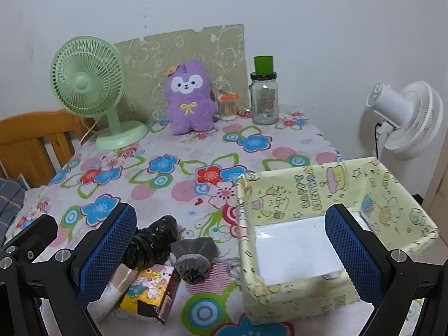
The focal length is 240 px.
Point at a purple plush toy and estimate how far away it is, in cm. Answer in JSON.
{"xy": [190, 111], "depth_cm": 62.9}
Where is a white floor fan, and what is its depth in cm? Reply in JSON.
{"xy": [412, 114], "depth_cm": 59.1}
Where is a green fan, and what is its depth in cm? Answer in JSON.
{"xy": [87, 73], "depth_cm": 47.0}
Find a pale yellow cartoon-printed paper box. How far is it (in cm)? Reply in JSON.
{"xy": [296, 195], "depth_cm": 28.9}
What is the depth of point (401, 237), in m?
0.200
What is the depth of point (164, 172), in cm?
48.2
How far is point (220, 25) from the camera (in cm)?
66.1
